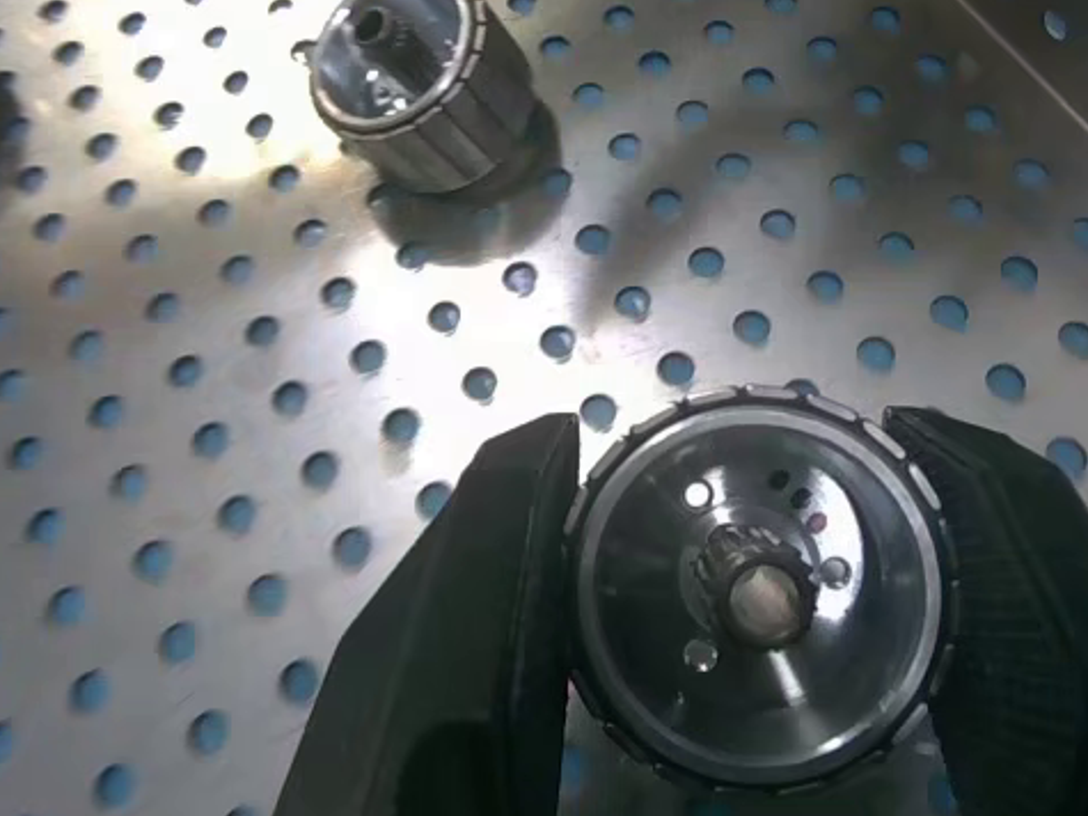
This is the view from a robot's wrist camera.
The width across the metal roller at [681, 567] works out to 3.5 centimetres.
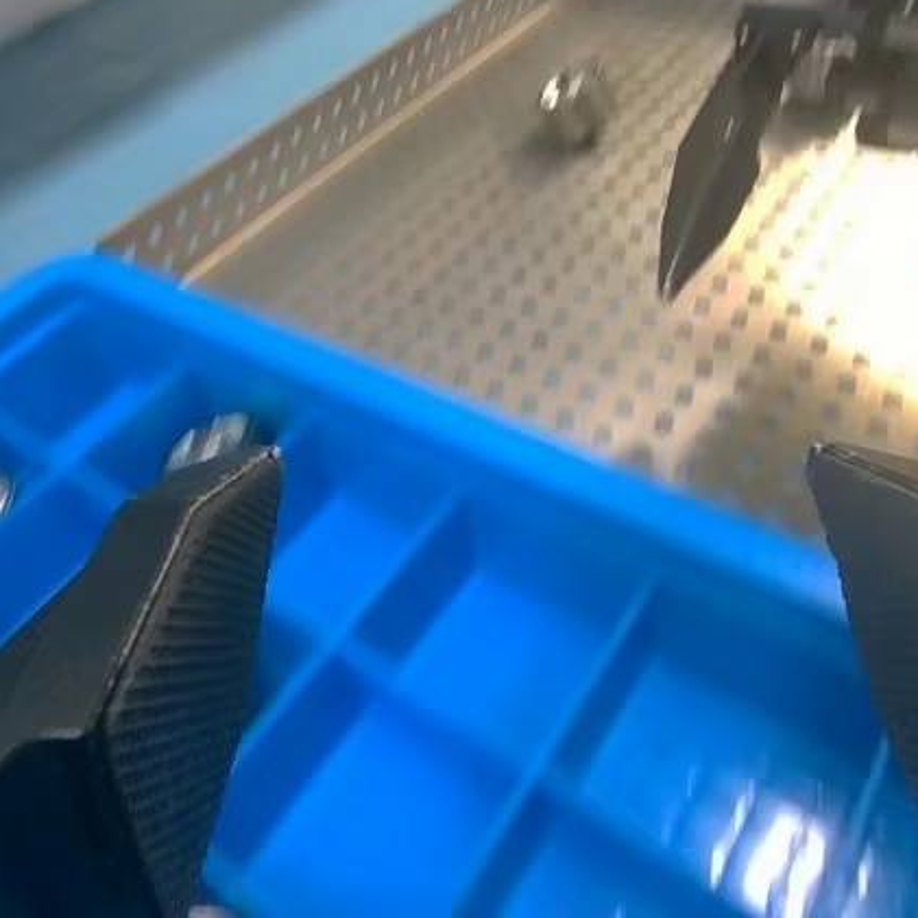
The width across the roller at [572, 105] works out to 3.5 centimetres.
